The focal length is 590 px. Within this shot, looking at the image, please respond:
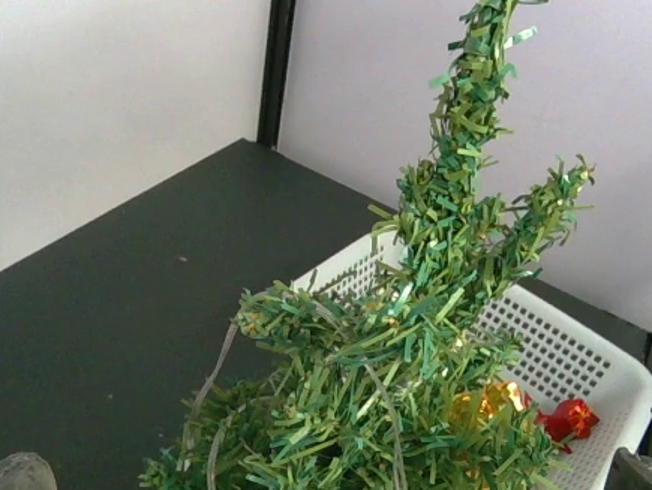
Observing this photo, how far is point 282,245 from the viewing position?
832 millimetres

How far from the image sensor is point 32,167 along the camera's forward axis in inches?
26.82

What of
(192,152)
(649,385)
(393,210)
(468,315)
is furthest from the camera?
(393,210)

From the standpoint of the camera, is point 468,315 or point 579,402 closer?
point 468,315

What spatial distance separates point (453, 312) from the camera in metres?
0.20

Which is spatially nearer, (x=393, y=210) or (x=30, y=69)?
(x=30, y=69)

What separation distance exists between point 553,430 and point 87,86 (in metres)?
0.65

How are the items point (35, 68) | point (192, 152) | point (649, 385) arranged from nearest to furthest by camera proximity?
point (649, 385) → point (35, 68) → point (192, 152)

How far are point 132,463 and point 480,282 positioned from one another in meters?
0.46

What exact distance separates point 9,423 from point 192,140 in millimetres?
503

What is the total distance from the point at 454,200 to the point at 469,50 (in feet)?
0.14

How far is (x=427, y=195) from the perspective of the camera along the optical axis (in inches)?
6.66

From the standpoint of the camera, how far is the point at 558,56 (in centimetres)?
77.8

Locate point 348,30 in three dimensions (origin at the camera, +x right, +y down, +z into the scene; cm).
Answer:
(3.5, -32.5, 91.8)

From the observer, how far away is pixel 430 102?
899 millimetres

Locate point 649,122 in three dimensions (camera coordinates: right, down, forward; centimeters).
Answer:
(41.3, -15.6, 75.5)

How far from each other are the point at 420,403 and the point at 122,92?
0.66 metres

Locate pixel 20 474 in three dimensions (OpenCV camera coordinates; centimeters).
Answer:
(-4.5, 3.3, 8.3)

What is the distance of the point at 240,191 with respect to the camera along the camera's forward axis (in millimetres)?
917

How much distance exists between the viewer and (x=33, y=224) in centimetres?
71.9

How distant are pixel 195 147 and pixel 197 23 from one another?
19.3 cm

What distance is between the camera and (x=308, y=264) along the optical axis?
31.87 inches

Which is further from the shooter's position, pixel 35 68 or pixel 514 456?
pixel 35 68
